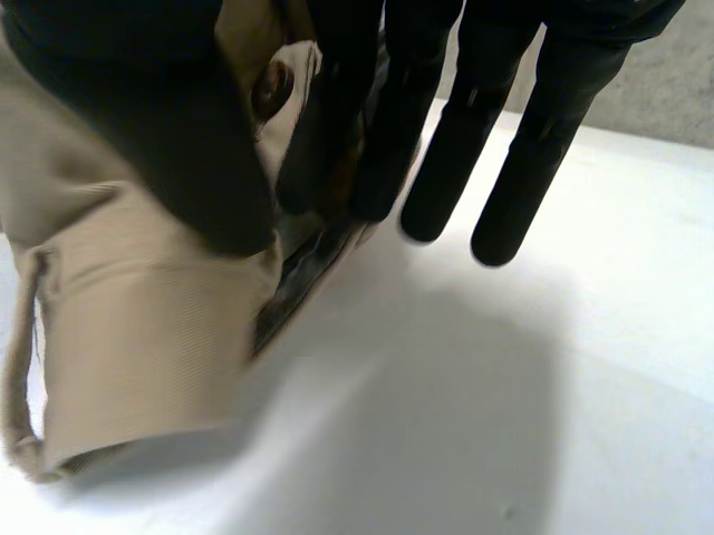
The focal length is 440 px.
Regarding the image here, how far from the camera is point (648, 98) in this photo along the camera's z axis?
554mm

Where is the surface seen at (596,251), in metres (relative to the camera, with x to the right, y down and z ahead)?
(0.129, -0.007, 0.232)

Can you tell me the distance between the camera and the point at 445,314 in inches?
7.61

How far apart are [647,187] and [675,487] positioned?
296mm

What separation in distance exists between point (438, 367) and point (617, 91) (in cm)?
57.2

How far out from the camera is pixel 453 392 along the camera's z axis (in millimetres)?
159

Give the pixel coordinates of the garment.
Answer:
[124, 336]

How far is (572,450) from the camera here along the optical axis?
0.126m

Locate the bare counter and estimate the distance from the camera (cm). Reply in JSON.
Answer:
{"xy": [502, 390], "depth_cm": 15.6}

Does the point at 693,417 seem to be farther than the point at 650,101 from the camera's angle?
No

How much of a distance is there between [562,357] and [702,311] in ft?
0.270

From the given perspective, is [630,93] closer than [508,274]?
No

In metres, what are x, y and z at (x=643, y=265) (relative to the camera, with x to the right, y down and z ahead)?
(0.148, 0.001, 0.222)

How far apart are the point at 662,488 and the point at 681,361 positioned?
6.1 centimetres

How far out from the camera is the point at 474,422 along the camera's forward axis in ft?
0.486

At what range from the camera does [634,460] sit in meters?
0.122

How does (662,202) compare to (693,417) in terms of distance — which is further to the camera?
(662,202)

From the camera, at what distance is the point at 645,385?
147mm

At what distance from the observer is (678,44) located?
519 mm
